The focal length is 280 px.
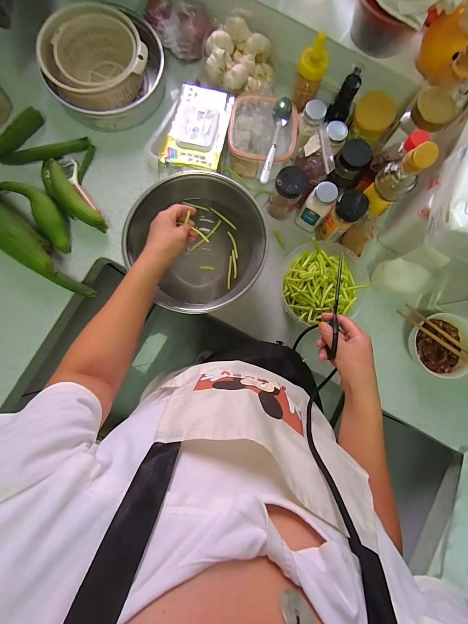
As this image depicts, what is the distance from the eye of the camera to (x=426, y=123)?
464 mm

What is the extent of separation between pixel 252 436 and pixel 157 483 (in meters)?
0.073

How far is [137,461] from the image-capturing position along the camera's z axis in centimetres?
20.0

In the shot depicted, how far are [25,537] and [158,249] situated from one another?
1.125ft

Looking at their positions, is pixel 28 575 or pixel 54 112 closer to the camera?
pixel 28 575

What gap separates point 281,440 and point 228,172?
1.846 feet

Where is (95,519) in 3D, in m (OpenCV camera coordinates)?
(-0.079, 0.119, 0.159)

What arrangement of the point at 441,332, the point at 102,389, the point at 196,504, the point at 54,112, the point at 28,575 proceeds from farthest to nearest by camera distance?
the point at 54,112 > the point at 441,332 > the point at 102,389 > the point at 196,504 > the point at 28,575

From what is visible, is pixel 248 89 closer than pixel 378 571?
No

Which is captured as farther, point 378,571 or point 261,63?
point 261,63

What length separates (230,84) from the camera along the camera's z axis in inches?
22.16

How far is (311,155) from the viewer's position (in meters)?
0.538

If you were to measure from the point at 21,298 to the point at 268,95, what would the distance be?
2.182ft

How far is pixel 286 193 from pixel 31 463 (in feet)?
1.719

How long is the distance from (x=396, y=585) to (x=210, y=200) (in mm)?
549

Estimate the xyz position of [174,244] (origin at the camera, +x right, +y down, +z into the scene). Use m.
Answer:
(-0.092, -0.105, 0.429)

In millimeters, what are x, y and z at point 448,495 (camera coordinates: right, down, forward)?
(455, 390, 589)

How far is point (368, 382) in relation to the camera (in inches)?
15.11

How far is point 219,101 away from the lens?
584mm

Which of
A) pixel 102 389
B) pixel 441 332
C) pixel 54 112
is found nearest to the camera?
pixel 102 389

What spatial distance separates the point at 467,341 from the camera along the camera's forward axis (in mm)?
563

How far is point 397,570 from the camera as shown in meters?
0.207

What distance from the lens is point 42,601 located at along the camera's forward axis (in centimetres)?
12.8
